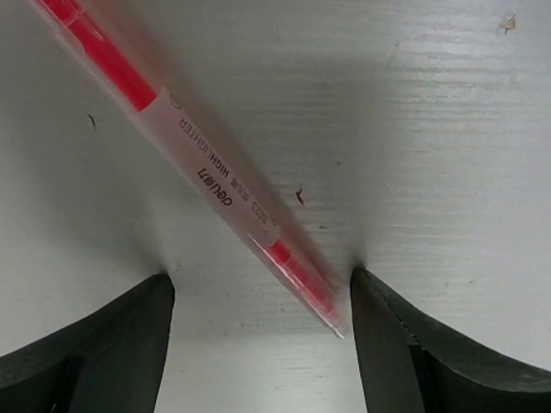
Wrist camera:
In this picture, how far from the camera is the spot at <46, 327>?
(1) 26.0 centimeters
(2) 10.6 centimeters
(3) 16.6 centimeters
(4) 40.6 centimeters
3
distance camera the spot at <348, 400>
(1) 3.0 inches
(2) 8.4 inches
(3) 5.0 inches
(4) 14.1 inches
2
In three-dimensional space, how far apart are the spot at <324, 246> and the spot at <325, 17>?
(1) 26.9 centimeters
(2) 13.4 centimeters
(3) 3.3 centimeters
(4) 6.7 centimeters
4
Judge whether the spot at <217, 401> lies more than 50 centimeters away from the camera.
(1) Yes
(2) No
2
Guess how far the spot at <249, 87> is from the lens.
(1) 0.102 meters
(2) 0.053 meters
1
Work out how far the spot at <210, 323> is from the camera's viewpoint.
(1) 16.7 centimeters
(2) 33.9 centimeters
1
